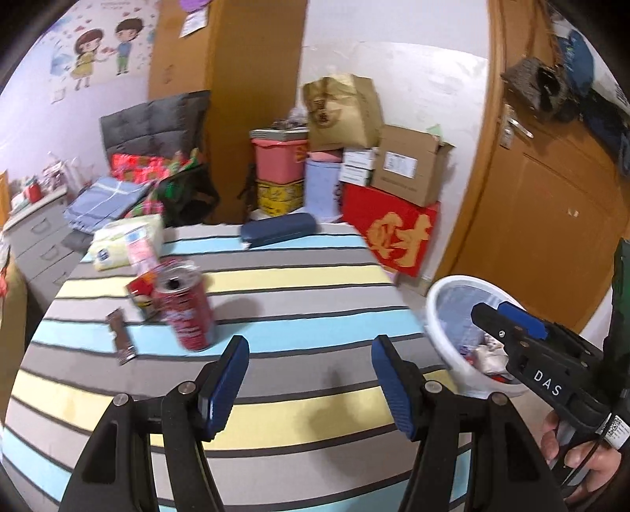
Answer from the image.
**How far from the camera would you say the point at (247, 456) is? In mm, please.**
Maybe 150 mm.

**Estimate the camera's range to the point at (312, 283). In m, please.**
Around 0.334 m.

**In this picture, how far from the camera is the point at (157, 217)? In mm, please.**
It's roughly 365 mm from the lens.

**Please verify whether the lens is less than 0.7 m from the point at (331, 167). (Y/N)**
N

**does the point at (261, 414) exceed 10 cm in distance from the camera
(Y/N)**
Y

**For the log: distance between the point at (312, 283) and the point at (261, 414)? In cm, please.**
19.1 cm or so.

